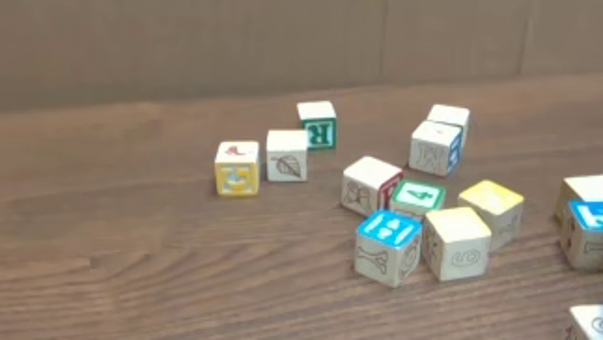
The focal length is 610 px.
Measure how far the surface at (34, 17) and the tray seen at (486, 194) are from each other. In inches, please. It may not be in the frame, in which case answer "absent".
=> absent
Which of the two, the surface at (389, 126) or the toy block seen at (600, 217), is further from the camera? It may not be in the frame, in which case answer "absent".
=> surface at (389, 126)
